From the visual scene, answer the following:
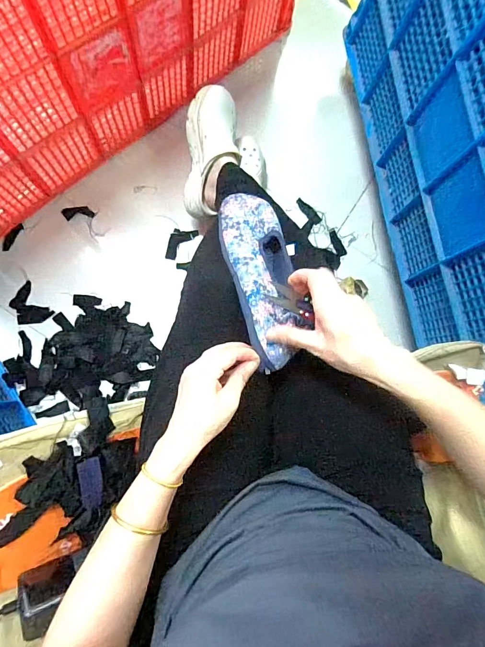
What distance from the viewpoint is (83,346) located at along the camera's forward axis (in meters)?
0.797

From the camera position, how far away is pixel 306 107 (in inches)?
44.75

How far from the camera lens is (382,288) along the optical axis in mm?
909

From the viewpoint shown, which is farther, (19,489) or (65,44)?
(65,44)

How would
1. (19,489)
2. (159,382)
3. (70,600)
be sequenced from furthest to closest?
(159,382)
(19,489)
(70,600)

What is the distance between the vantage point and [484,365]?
45.7cm

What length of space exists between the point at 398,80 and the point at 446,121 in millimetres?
196

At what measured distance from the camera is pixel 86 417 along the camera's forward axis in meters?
0.453

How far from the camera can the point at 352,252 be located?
3.047ft

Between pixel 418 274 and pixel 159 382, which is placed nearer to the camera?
pixel 159 382

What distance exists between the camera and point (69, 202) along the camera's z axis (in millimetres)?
850

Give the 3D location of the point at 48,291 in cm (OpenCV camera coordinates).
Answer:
(-44.2, -7.4, 82.0)

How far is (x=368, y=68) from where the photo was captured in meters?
0.847

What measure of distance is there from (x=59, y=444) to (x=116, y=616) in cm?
18.5

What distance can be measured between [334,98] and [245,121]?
0.913 feet

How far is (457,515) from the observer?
1.564ft

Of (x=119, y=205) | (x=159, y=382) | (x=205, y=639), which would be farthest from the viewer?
(x=119, y=205)

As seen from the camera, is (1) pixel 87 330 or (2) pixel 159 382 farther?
(1) pixel 87 330

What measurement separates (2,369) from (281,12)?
1.132 meters

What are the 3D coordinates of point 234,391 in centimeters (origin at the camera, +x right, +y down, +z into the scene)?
(-0.9, 7.3, 39.0)

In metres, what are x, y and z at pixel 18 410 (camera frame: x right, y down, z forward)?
(-0.470, 0.182, 0.759)

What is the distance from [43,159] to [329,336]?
2.424 ft

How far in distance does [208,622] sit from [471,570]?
15.32 inches
